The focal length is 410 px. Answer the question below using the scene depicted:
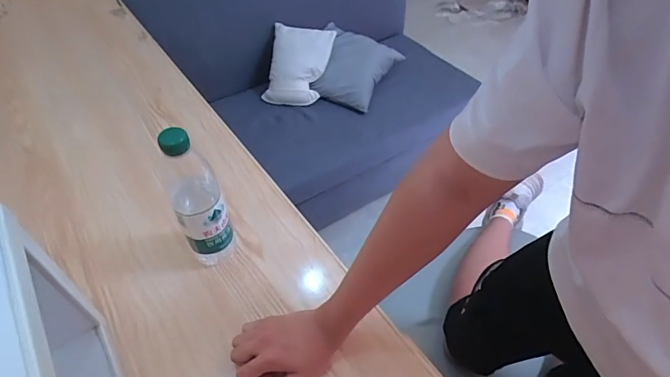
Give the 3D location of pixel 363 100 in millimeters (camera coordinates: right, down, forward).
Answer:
(89, -278, 1307)

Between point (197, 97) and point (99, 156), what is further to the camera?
point (197, 97)

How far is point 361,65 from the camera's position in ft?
4.353

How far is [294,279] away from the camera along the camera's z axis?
58.9 cm

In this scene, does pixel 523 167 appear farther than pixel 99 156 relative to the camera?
No

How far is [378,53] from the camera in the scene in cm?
135.4

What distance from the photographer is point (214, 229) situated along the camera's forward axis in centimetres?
53.5

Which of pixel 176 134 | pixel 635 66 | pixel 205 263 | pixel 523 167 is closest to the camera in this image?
pixel 635 66

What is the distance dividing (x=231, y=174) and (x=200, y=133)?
0.117m

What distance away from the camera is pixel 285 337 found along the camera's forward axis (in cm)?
46.8

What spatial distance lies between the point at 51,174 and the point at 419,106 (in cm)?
97.6

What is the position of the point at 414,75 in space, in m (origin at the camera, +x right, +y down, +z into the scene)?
(0.263, -0.375, 1.367)

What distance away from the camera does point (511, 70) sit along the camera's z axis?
27.6cm

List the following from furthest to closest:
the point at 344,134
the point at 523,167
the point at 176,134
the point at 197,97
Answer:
1. the point at 344,134
2. the point at 197,97
3. the point at 176,134
4. the point at 523,167

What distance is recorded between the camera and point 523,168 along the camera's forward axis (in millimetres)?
320

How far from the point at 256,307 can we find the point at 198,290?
86mm

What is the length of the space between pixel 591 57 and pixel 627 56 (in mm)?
18

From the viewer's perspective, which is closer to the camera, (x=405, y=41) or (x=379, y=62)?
(x=379, y=62)

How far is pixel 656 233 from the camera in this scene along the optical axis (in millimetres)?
279

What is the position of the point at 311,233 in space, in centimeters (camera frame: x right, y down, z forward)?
(-3.6, 6.9, 63.5)

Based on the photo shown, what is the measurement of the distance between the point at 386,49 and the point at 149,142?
0.880 meters

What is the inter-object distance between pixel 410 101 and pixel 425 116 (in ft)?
0.227

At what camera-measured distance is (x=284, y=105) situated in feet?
4.375
